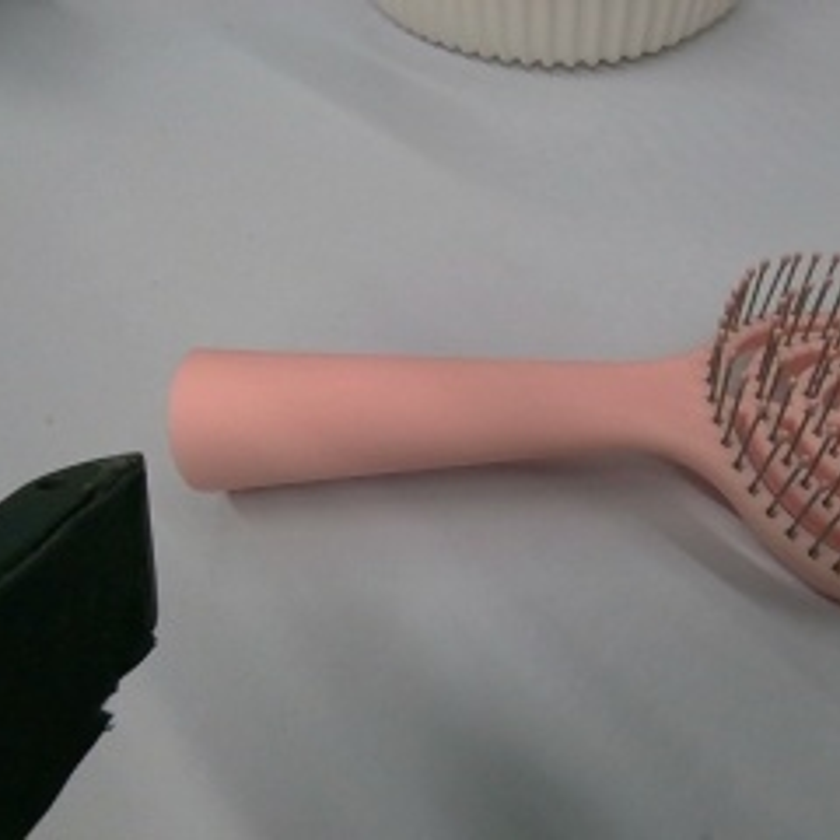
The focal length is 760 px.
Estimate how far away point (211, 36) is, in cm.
28.7
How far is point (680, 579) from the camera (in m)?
0.147
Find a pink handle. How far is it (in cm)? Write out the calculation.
Position in the image: (285, 418)
Opposite edges: (173, 420), (694, 420)
Size in the image = 694 − 173 = 521 px
Physical size ≈ 10.2 cm
Depth = focal length × physical size / size in the image = 760 × 10.2 / 521 = 14.9 cm
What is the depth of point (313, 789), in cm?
13.2
